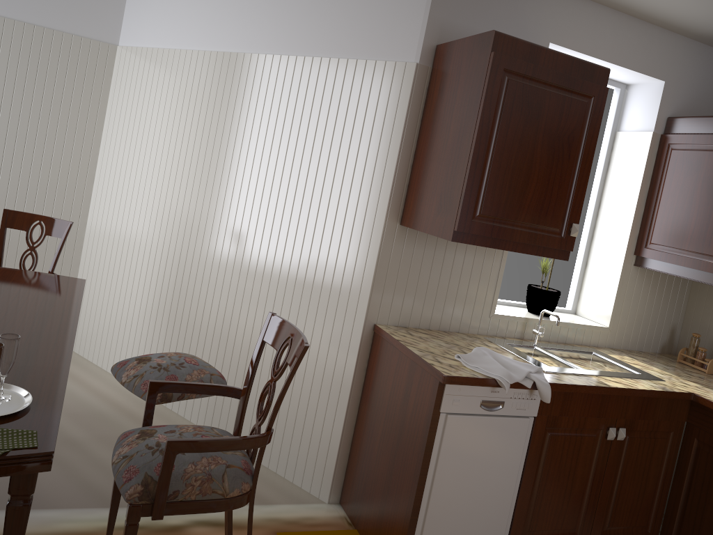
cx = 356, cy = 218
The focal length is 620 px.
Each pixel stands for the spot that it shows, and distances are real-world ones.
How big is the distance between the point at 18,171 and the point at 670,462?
382 centimetres

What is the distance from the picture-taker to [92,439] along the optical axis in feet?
9.38

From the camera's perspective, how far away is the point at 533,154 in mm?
2318

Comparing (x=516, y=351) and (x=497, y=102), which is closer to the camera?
(x=497, y=102)

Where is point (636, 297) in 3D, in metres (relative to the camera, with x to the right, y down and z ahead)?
(1.46, 0.41, 3.22)

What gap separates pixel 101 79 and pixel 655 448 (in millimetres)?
3618

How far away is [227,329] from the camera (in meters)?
3.13

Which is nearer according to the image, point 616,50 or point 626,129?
point 616,50

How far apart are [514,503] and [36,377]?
1751 mm

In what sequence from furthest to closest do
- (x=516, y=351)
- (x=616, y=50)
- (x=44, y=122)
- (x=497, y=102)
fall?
1. (x=44, y=122)
2. (x=616, y=50)
3. (x=516, y=351)
4. (x=497, y=102)

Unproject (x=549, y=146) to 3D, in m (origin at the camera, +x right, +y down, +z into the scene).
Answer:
(0.73, -0.27, 2.34)

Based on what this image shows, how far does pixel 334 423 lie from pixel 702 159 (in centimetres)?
210

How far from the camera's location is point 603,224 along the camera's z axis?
331cm

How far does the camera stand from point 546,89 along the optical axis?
2.31 m

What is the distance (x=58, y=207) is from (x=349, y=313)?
7.29ft

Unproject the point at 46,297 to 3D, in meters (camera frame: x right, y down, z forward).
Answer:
(-1.16, 0.29, 2.29)

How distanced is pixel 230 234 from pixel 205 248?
196 mm

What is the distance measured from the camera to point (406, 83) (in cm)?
261

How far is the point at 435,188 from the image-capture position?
7.95ft

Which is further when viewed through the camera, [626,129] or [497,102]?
[626,129]

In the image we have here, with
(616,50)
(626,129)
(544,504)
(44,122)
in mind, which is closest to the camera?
(544,504)

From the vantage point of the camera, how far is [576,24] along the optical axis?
2.86 m

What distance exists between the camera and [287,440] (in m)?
2.86
